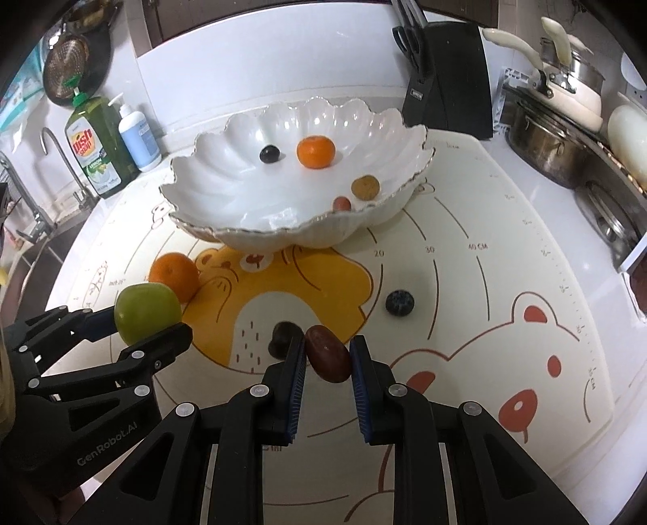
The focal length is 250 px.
What's the distance from my viewpoint to point (497,164)?
a. 6.4 cm b. 30.2 cm c. 13.9 cm
b

What's the distance from my viewpoint to point (246,395)?
a. 21.1 cm b. 7.1 cm c. 4.2 cm d. 12.3 cm
b

What's the distance from my viewpoint to point (256,355)?
a. 32.9 cm b. 17.2 cm
b

What's the distance from my viewpoint to point (520,205)?
a. 35.6 cm b. 17.5 cm c. 50.9 cm d. 24.9 cm
d

What's the distance from my viewpoint to point (514,185)?
a. 12.5 cm b. 27.2 cm c. 59.2 cm
b

What's the distance from my viewpoint to point (400,392)?
a. 7.3 cm b. 10.7 cm
a

What's the range from the camera to point (451,354)?
a. 31.5 cm b. 8.2 cm c. 16.1 cm d. 4.2 cm
c

What is the distance between point (451,354) and point (400,392), measured point to point?
a. 11.3 cm b. 6.6 cm c. 3.9 cm d. 2.3 cm
a

